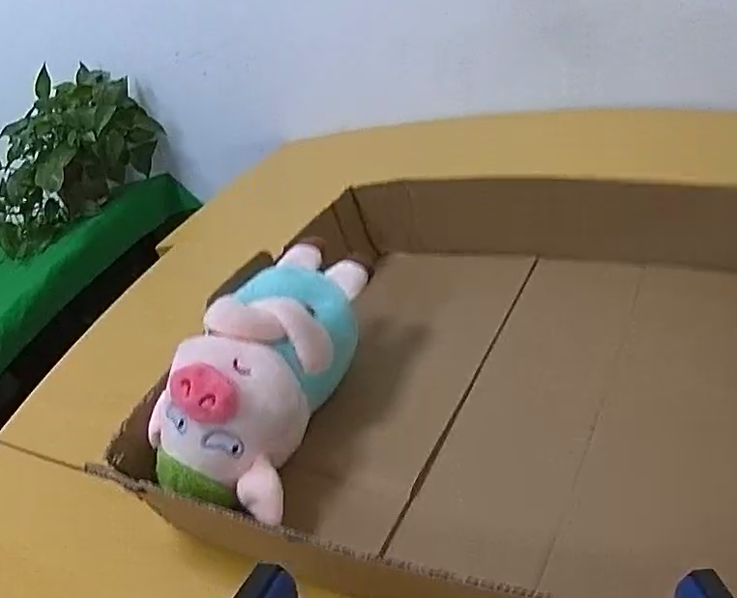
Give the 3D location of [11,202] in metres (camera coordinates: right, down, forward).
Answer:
(-0.795, -0.245, 1.149)

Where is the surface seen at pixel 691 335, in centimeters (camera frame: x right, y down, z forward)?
(22.3, 2.0, 37.5)

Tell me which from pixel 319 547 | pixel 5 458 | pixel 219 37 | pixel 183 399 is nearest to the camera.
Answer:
pixel 319 547

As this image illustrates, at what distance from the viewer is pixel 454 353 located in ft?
1.429

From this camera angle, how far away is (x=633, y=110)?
81.2 centimetres

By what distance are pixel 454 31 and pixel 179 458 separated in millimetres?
787

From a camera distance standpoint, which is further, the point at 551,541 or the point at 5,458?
the point at 5,458

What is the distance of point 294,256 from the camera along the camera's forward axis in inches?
17.02

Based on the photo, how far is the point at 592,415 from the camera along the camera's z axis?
344mm

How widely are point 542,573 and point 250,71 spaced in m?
1.044

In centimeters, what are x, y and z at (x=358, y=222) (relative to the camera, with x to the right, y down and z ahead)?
(-1.1, -7.1, 55.7)

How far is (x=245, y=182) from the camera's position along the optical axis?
0.997 metres

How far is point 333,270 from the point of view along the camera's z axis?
1.379ft

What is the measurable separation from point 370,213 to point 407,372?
0.185 metres

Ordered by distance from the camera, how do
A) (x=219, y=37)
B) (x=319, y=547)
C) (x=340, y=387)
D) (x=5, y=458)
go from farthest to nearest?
(x=219, y=37) > (x=5, y=458) > (x=340, y=387) > (x=319, y=547)

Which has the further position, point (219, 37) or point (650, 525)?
point (219, 37)

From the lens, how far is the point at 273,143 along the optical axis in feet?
3.803

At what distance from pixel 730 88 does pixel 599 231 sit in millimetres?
499

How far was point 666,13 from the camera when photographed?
0.715m

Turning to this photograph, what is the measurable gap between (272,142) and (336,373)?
866 mm

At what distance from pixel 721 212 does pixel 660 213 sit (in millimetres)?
49

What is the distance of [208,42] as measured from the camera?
1.077 meters

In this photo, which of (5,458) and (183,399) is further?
(5,458)
